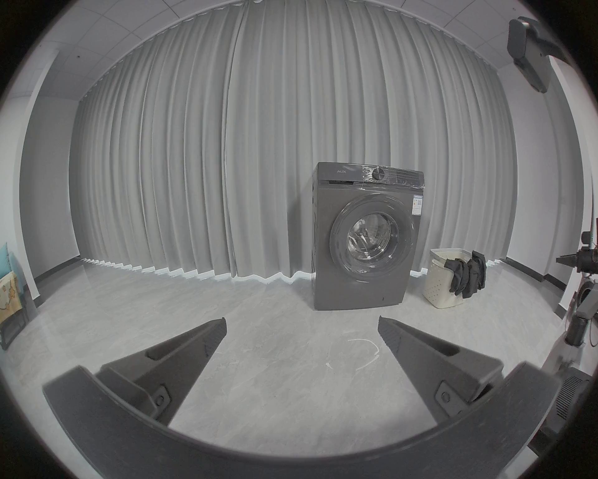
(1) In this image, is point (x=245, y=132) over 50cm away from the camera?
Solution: yes
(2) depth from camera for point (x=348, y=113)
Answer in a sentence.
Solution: Its depth is about 103.6cm.
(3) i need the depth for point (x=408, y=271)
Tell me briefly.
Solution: Roughly 86.1cm from the viewpoint.
